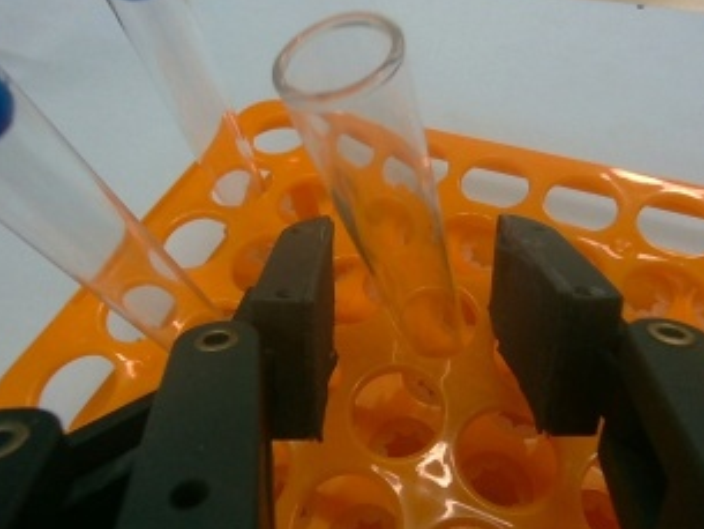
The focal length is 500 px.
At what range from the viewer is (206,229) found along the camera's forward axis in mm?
204

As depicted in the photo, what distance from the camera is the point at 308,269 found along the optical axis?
0.082 metres

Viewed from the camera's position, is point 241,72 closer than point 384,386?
No

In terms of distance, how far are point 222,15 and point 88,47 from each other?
3.22 inches

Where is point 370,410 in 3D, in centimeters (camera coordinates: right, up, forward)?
(0.4, -3.0, 10.2)

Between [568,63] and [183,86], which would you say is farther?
[568,63]

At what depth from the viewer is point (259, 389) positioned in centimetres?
6.3

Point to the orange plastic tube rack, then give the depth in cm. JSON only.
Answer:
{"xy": [698, 234], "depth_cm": 16.1}

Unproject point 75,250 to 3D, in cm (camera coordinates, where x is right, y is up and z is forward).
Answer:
(-4.2, 0.2, 7.9)

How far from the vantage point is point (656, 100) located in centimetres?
21.6

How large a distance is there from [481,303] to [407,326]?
0.019m

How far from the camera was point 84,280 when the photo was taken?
0.086 metres

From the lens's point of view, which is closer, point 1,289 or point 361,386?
point 361,386

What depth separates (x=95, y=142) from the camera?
9.84 inches

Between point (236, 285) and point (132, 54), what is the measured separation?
9.25 inches

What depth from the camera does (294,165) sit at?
0.147 m

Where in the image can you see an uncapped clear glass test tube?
(368, 160)

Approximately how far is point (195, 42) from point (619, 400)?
0.102 meters

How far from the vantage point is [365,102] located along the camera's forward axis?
53 millimetres
